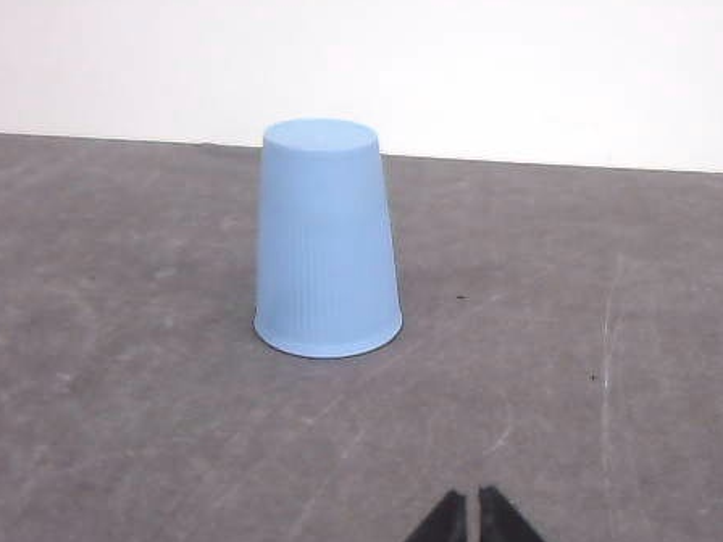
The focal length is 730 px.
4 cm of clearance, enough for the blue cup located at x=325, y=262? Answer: Nope.
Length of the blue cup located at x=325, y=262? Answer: 4.8 in.
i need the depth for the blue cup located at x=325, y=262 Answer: 14.5 in.
